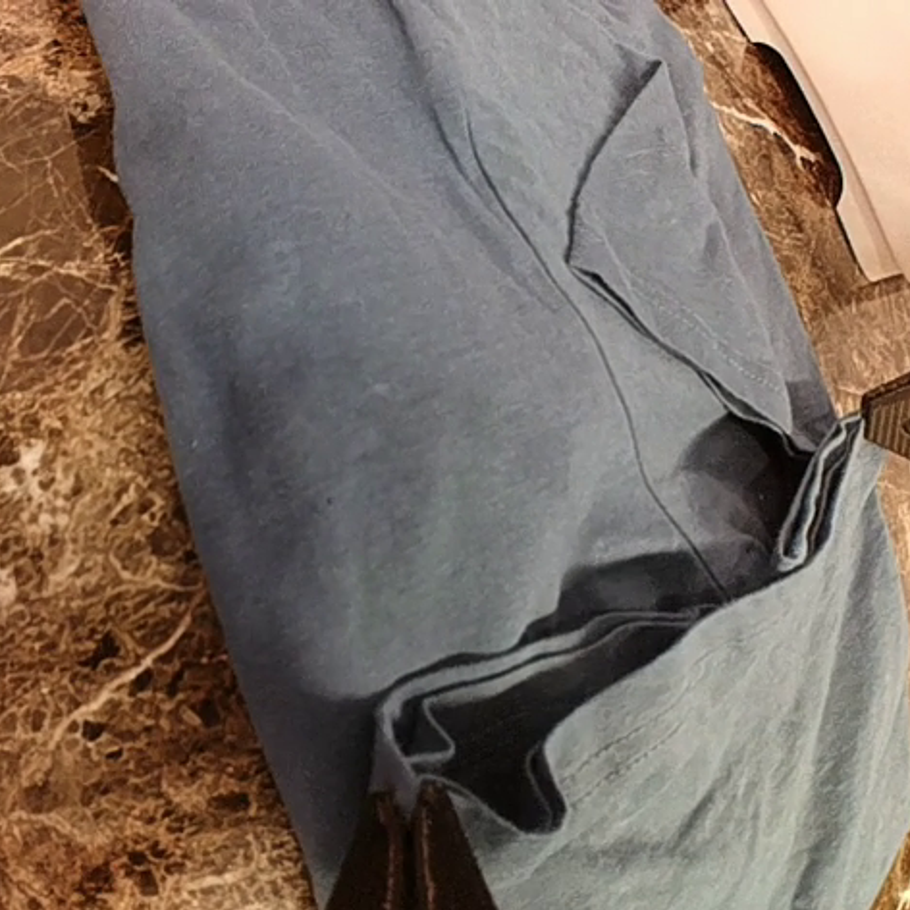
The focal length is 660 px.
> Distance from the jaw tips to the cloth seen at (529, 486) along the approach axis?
5.1 cm
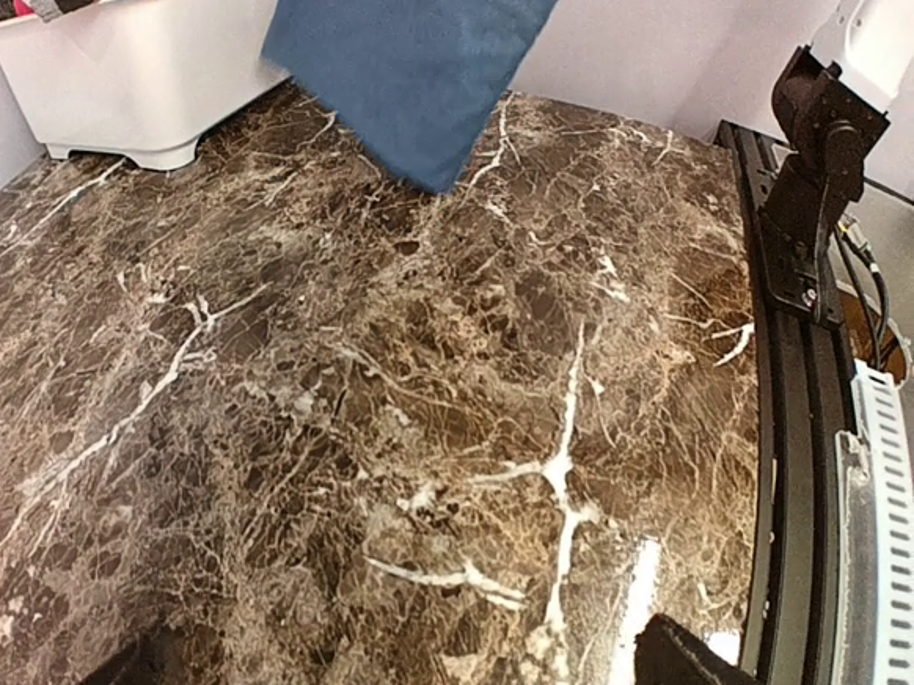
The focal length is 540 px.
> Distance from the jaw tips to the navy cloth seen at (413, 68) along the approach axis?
33.2 cm
